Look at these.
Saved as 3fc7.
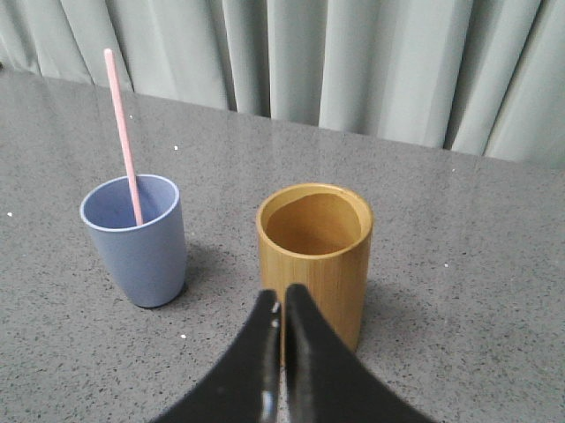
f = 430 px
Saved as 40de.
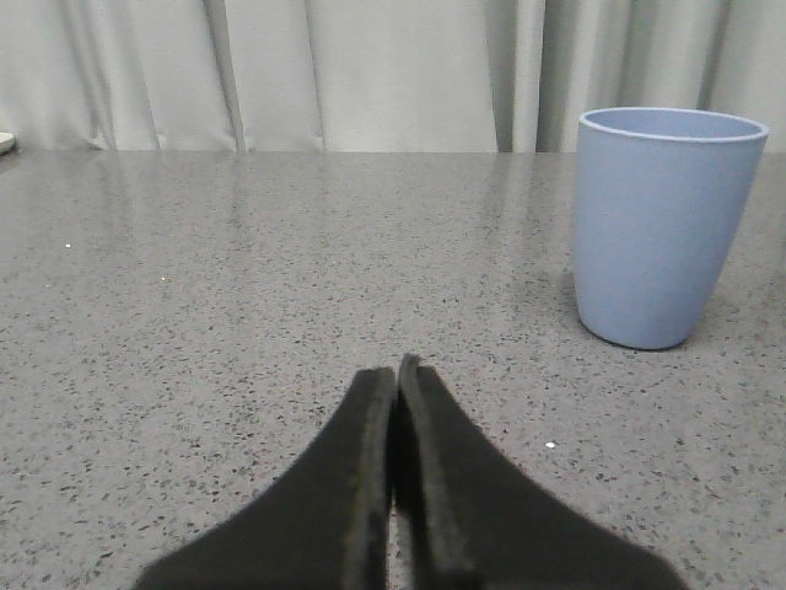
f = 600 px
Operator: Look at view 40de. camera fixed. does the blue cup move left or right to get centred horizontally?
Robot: left
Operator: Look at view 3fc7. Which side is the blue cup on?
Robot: left
